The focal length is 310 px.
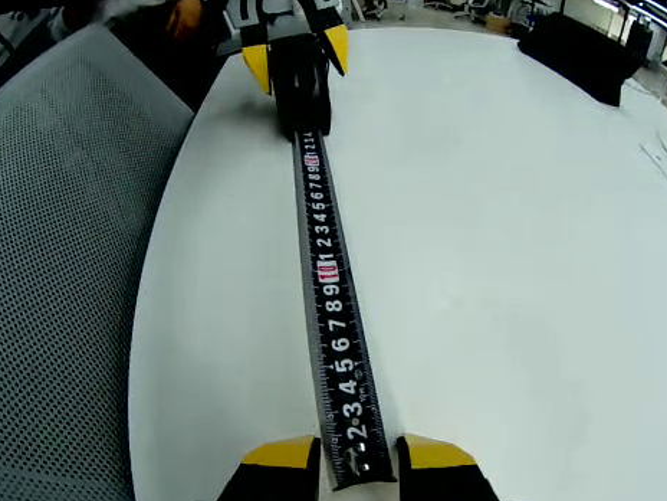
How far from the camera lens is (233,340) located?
5.93 inches

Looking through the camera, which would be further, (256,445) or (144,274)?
(144,274)

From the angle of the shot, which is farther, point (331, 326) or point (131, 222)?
point (131, 222)

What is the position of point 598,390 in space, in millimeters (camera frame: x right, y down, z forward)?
(144, 69, 104)

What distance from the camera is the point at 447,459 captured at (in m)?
0.066

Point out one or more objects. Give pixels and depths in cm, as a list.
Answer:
- blade (328, 271): 15.8 cm
- case (299, 92): 21.7 cm

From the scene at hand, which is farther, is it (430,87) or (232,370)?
(430,87)

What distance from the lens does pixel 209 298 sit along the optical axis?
168 millimetres

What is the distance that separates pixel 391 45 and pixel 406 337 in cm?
47.5

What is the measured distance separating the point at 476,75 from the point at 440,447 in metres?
0.420

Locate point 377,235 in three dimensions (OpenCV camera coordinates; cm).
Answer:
(2.6, -0.9, 18.0)

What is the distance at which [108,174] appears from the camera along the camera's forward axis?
0.708ft

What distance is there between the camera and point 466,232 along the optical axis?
0.174 metres

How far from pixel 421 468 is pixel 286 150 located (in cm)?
23.8

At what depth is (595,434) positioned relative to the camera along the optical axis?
9.1 centimetres

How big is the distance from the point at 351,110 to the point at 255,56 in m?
0.106

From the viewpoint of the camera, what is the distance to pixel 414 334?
14.1 cm

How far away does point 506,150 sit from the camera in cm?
22.2
